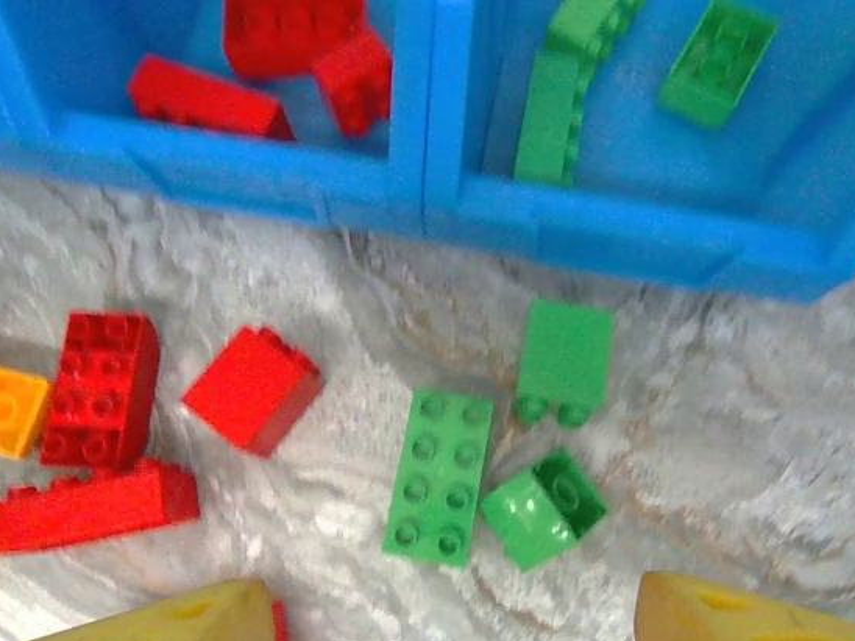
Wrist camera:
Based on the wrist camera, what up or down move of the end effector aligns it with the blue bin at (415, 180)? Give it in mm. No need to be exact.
up: 43 mm
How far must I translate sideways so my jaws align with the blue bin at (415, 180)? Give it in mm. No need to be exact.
left: 12 mm
